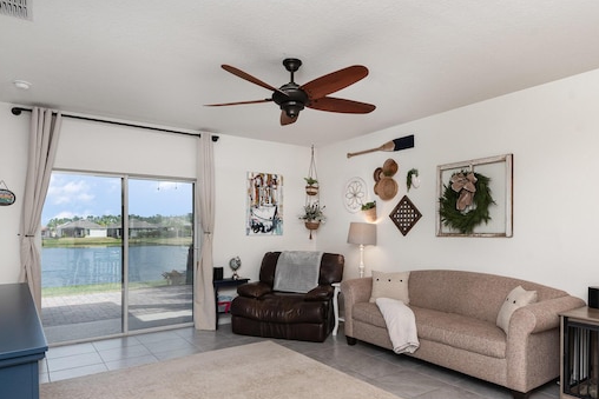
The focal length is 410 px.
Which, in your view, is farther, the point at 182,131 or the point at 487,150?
the point at 182,131

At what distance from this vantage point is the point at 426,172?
4785 millimetres

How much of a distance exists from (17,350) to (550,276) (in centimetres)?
392

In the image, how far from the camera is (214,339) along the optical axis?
4.78 m

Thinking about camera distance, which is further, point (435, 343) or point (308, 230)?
point (308, 230)

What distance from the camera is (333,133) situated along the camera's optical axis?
5.64 meters

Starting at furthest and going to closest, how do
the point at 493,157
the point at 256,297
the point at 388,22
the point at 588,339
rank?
the point at 256,297 → the point at 493,157 → the point at 588,339 → the point at 388,22

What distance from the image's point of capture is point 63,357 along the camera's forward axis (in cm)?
408

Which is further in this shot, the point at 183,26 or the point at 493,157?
the point at 493,157

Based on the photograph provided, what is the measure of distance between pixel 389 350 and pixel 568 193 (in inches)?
89.9

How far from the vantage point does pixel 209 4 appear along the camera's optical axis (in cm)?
242

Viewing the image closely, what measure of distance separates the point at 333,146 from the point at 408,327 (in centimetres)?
324

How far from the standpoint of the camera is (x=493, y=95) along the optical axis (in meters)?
4.06

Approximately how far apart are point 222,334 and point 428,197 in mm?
3004

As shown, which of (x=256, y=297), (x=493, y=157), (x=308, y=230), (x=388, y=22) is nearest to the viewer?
(x=388, y=22)

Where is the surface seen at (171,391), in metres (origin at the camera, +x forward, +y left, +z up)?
(3.15, 1.00, -1.51)

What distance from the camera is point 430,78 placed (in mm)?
3608

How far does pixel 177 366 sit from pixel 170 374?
0.74 feet

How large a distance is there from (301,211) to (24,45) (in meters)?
4.23

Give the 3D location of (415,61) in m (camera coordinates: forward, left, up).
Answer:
(3.25, -0.92, 1.09)

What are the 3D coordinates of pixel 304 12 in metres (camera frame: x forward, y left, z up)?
(2.51, -0.03, 1.14)

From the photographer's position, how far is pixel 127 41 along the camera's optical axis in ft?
9.54

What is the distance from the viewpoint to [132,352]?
425 centimetres
